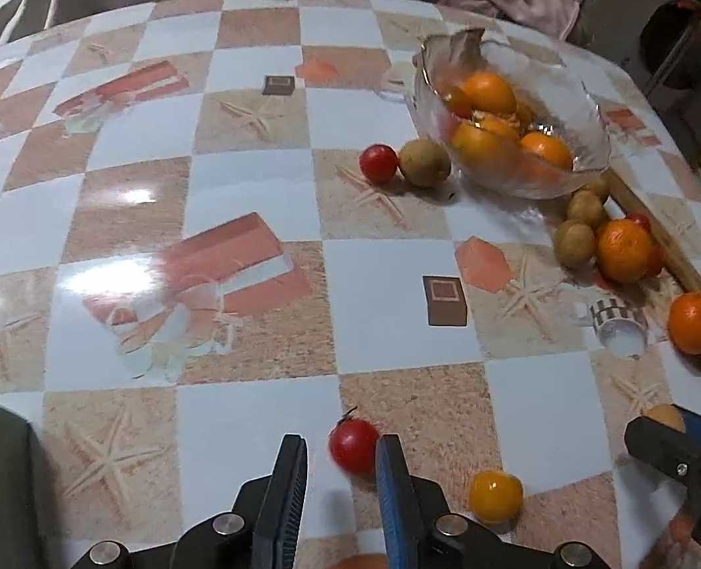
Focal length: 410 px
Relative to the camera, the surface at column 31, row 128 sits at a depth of 0.210 m.
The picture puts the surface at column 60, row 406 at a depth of 0.136 m.
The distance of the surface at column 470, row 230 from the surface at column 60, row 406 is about 0.215 m.
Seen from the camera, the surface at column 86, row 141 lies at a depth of 0.206 m.
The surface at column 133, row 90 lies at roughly 0.233 m from the camera.
